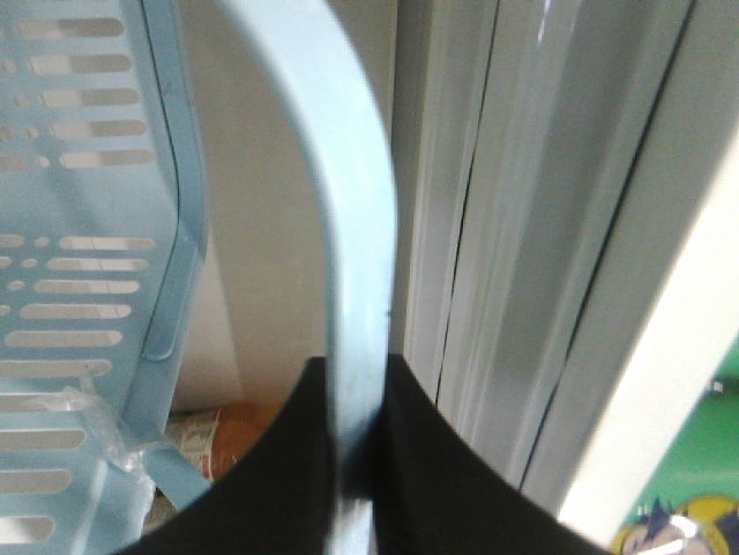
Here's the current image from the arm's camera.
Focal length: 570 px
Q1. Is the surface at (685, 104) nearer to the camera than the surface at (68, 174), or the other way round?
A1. the surface at (685, 104)

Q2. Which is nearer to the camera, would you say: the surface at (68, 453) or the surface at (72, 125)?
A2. the surface at (68, 453)

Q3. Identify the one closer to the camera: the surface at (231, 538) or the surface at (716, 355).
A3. the surface at (231, 538)

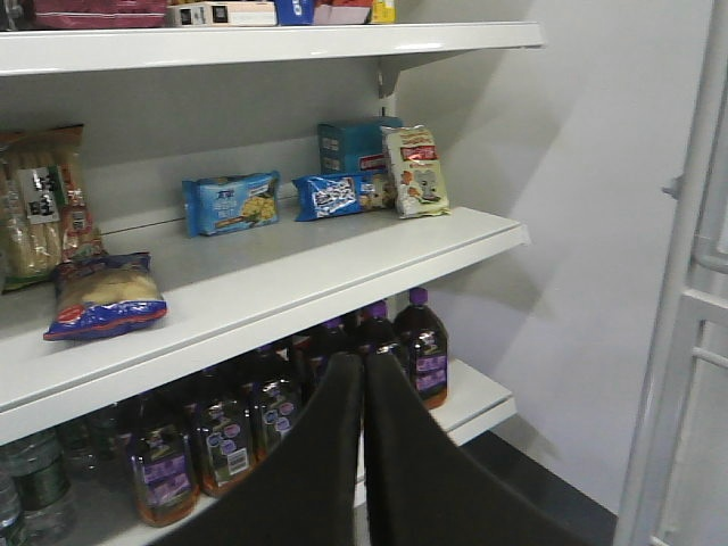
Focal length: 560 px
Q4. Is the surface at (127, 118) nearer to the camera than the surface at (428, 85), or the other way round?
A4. the surface at (127, 118)

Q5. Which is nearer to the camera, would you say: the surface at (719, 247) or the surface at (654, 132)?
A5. the surface at (719, 247)

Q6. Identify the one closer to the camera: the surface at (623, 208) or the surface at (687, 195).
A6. the surface at (687, 195)

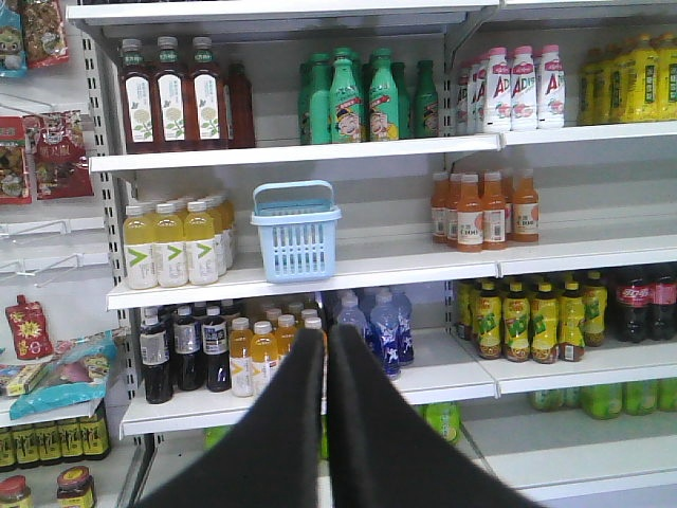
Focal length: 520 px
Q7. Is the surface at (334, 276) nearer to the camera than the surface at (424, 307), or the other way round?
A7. the surface at (334, 276)

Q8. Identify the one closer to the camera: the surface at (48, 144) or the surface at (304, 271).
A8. the surface at (304, 271)

